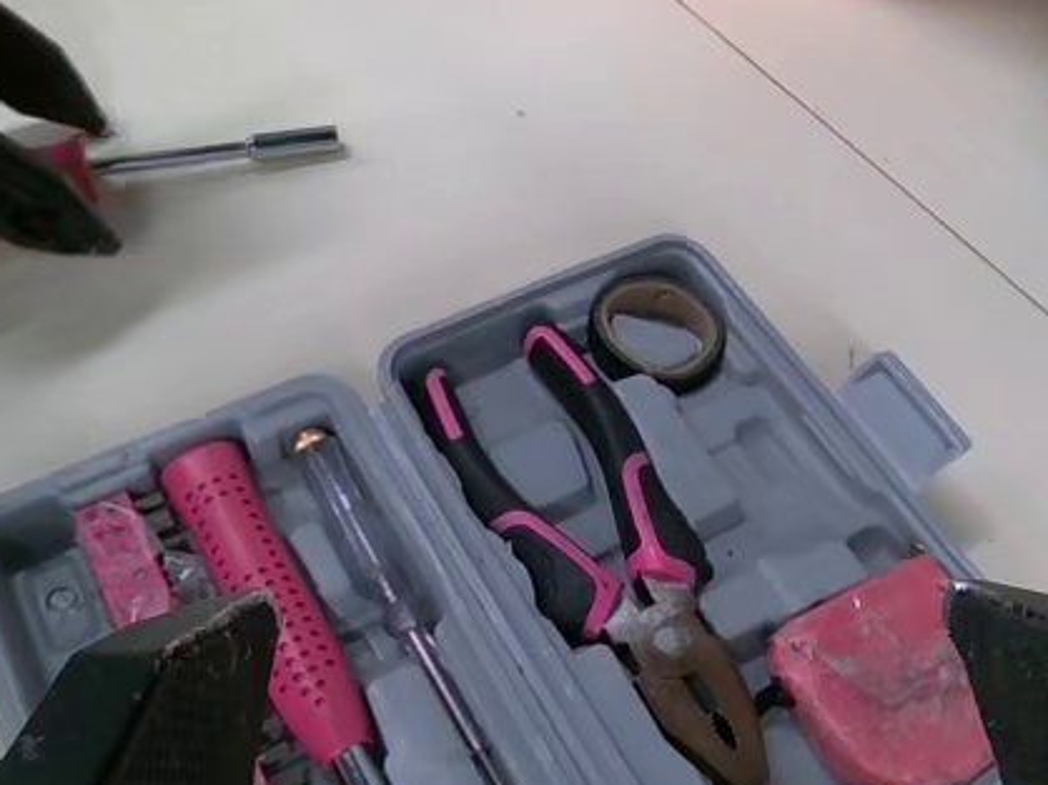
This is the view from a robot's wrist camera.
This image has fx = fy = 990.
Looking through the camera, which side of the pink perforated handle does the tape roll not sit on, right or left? left
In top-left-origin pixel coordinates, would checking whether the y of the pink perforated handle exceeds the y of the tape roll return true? yes
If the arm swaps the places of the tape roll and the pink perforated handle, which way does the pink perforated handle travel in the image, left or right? right
